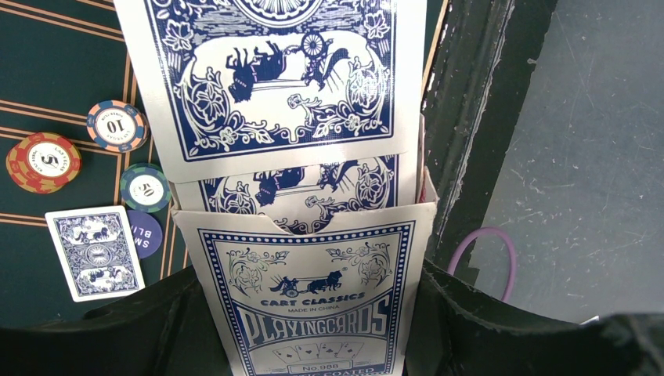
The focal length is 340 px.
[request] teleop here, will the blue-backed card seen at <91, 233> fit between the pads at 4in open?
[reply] yes
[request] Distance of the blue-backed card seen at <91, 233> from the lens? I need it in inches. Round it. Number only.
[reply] 11
